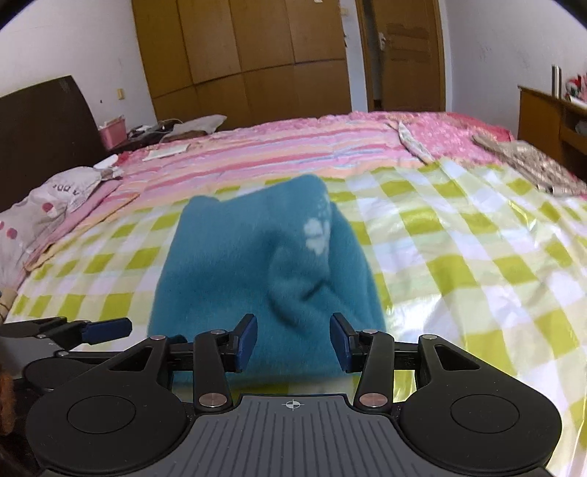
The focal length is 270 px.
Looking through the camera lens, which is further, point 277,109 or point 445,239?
point 277,109

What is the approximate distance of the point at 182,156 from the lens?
93.1 centimetres

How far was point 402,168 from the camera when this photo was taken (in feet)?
1.75

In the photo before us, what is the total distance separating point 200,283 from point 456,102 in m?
3.09

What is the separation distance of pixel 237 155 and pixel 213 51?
1630 mm

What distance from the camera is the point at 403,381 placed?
199 mm

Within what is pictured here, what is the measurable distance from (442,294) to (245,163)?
2.029ft

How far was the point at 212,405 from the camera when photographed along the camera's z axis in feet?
0.18

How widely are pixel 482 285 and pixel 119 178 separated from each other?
1144mm

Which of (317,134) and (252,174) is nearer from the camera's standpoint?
(252,174)

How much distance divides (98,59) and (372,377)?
7.250 ft

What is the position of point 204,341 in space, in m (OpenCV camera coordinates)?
(-0.030, 0.030, 0.087)

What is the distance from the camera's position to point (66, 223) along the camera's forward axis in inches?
24.39

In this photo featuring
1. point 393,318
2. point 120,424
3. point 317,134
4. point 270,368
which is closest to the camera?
point 120,424

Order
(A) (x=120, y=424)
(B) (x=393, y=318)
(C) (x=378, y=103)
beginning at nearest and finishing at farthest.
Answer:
(A) (x=120, y=424) < (B) (x=393, y=318) < (C) (x=378, y=103)

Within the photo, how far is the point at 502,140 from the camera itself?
0.69m

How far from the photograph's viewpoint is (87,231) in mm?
584

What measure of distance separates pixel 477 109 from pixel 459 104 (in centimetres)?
32.2

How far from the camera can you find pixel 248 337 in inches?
4.28

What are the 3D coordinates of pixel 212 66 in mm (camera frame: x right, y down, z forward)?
(-643, -1500, 1747)

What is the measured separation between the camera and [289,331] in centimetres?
19.9

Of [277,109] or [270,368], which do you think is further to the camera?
[277,109]

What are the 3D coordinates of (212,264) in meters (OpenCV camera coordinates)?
(-0.077, 0.010, 0.254)
